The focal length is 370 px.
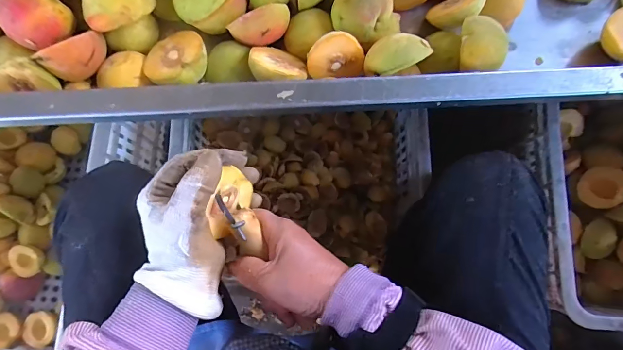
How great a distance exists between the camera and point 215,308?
0.295 m

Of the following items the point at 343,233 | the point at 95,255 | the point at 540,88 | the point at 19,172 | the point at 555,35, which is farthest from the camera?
the point at 19,172

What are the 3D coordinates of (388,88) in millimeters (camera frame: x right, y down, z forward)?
(69, -78, 330)

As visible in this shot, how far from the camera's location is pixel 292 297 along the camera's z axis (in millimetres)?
277

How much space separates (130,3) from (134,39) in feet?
0.136

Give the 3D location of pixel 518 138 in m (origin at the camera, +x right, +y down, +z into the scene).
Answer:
(0.334, -0.059, 0.594)

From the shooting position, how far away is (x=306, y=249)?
287 mm

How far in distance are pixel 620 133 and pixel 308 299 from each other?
0.586 m

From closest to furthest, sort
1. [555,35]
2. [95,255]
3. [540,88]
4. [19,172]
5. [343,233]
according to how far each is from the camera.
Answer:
[95,255] < [540,88] < [555,35] < [343,233] < [19,172]

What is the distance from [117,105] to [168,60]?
6.5 cm

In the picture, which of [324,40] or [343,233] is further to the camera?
[343,233]

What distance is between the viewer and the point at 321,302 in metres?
0.272

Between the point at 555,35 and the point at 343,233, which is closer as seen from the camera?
the point at 555,35

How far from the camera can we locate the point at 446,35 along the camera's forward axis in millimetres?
362

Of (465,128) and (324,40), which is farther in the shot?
(465,128)

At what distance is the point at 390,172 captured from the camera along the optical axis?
0.621 metres

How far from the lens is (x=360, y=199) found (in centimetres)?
61.1

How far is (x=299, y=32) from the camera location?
37.0 centimetres

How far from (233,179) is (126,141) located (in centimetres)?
38.4

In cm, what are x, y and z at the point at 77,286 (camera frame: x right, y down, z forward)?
(-18.7, 9.0, 29.6)

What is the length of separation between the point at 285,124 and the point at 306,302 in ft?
1.330

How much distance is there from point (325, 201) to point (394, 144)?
160mm

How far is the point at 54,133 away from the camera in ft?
2.466
